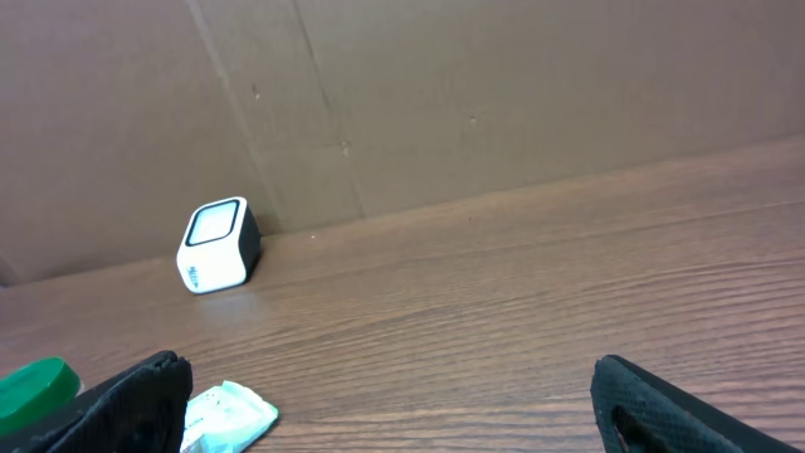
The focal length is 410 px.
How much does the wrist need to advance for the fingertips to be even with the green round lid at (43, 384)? It's 0.160 meters.
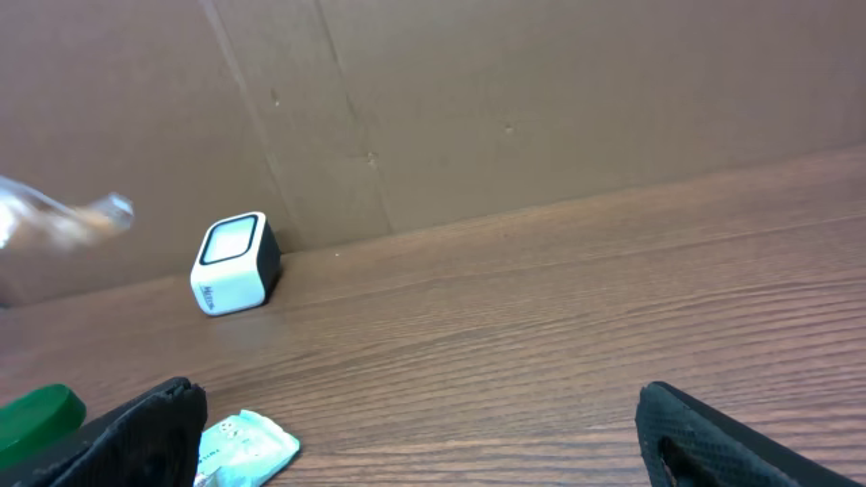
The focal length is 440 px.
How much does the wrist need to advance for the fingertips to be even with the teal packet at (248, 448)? It's 0.154 meters.
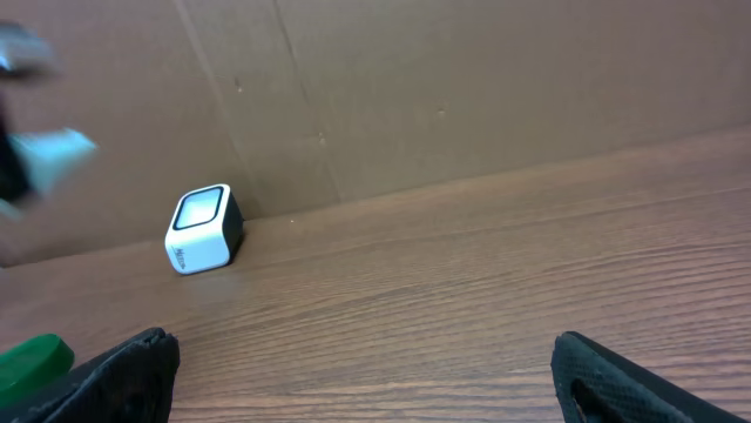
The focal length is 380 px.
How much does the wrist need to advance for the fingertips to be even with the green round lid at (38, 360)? It's 0.159 meters.
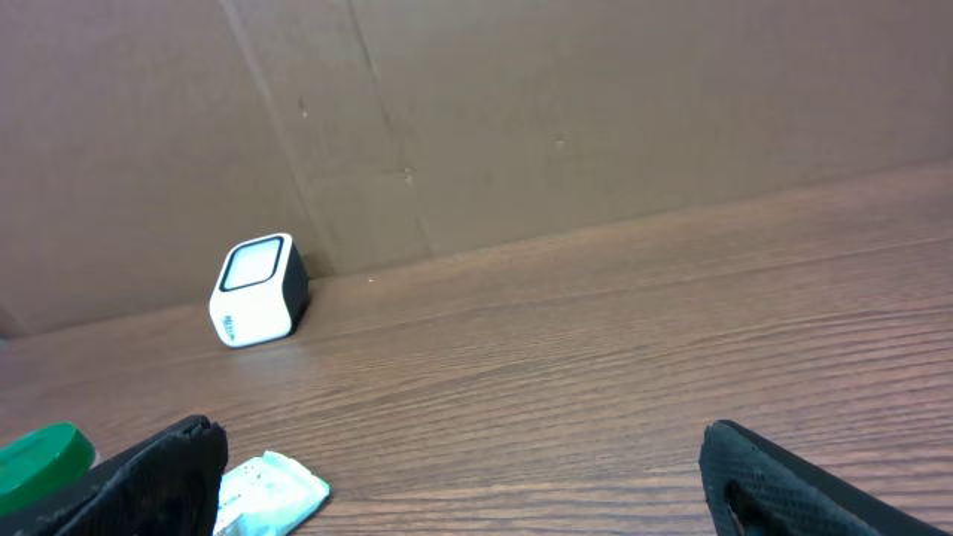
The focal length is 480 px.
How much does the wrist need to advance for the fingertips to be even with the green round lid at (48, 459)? It's 0.157 meters.
